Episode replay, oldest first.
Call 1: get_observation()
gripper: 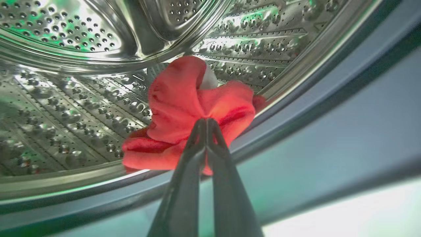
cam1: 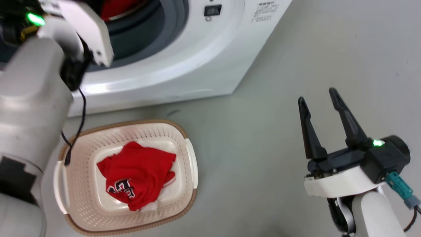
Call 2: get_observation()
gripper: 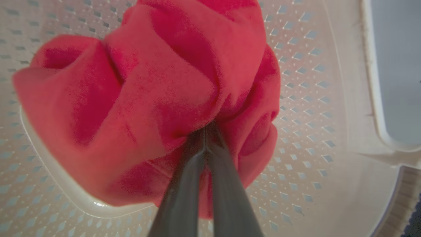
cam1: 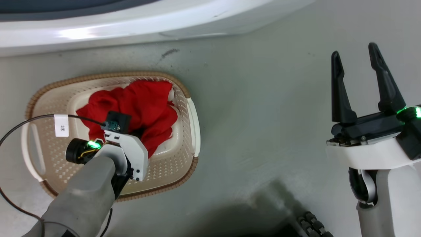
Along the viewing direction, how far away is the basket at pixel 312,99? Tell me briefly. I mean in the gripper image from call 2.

It's about 0.156 m away.

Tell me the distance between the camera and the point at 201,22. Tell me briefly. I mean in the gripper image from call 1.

About 0.359 m.

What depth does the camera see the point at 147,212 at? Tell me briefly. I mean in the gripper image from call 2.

Somewhere near 0.196 m.

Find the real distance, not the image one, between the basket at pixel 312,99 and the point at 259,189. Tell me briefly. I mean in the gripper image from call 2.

My estimate is 0.112 m.

